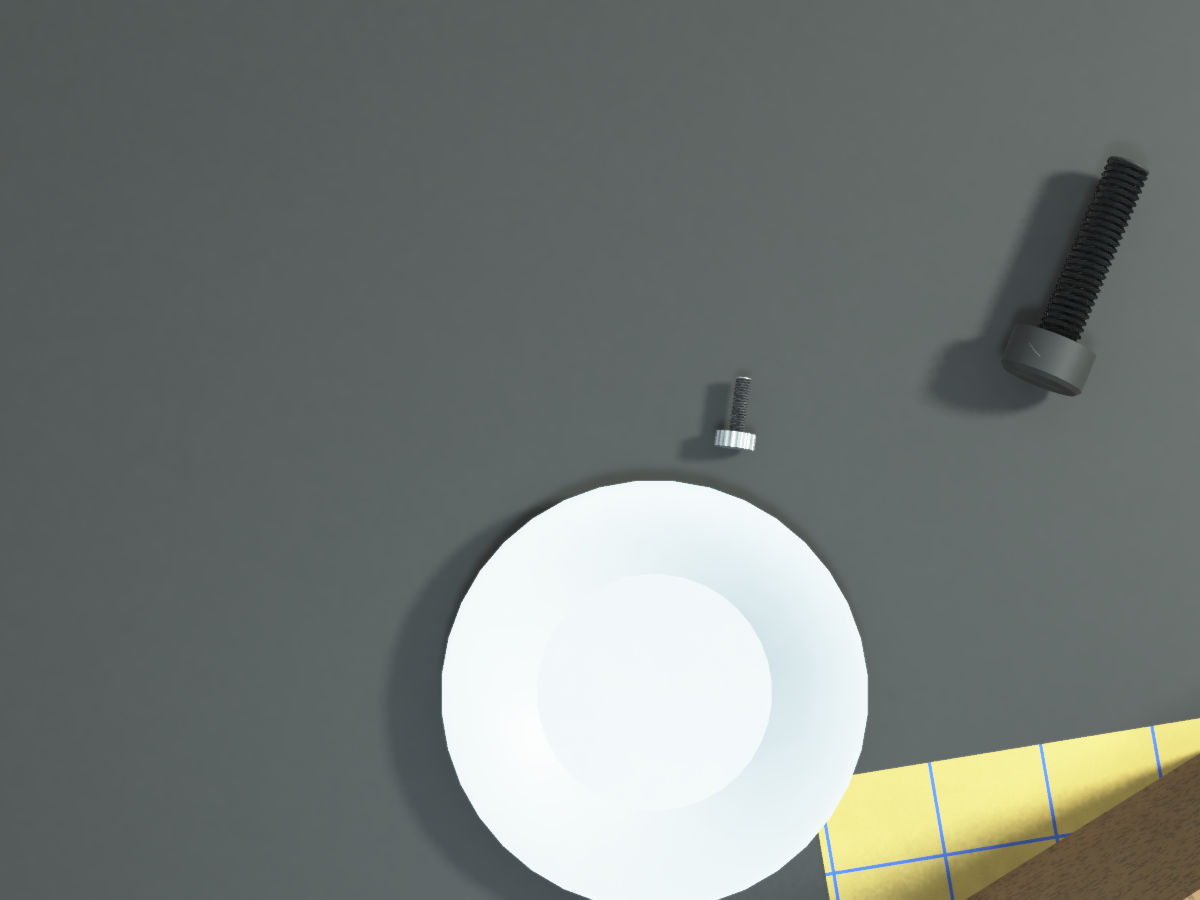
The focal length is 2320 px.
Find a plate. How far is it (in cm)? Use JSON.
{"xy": [654, 693], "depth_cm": 82.6}
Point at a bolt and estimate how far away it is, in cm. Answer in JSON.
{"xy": [738, 418], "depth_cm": 82.6}
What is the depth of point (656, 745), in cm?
82.5
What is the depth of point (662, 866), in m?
0.81
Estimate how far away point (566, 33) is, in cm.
84.5
